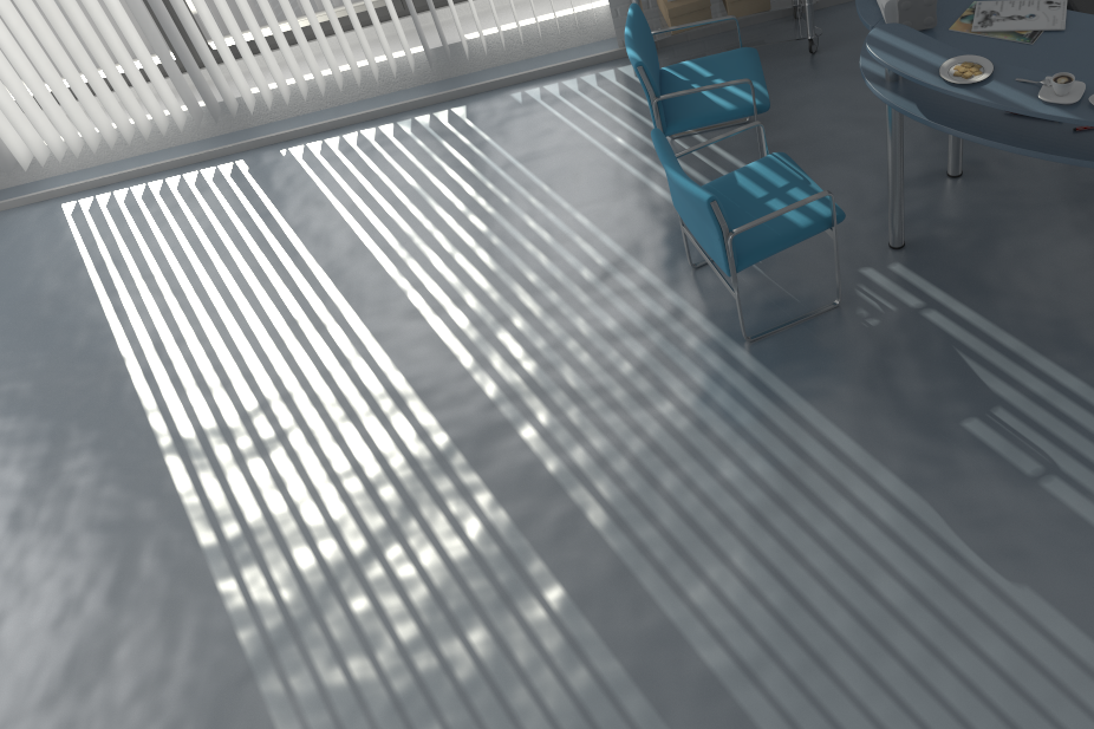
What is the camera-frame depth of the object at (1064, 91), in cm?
309.1
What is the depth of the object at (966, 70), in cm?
326.4
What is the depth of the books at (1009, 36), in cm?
366.3
